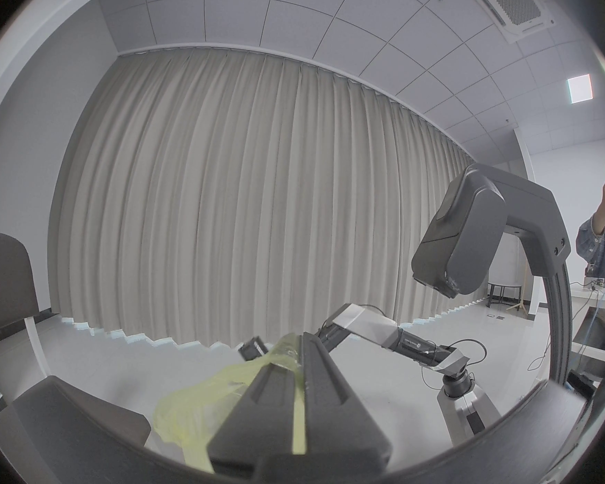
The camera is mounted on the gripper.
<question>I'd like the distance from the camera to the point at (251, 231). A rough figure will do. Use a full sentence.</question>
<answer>Relative to the camera, the point at (251, 231) sits at a depth of 1.2 m.</answer>
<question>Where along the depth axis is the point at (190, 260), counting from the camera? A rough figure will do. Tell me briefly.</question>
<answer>The point at (190, 260) is at a depth of 1.1 m.</answer>
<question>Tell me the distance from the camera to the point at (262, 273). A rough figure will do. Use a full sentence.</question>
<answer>The image puts the point at (262, 273) at a depth of 1.3 m.</answer>
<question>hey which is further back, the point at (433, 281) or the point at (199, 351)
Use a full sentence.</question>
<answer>Of the point at (433, 281) and the point at (199, 351), the one with the larger depth is the point at (199, 351).</answer>
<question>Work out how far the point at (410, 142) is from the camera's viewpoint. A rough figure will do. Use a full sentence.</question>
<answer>The point at (410, 142) has a depth from the camera of 1.9 m.</answer>
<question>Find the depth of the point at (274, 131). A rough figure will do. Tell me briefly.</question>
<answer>The point at (274, 131) is at a depth of 1.3 m.</answer>
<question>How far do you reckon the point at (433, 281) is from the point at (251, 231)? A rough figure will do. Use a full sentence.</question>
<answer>Taking depth into account, the point at (433, 281) and the point at (251, 231) are 1.2 m apart.</answer>
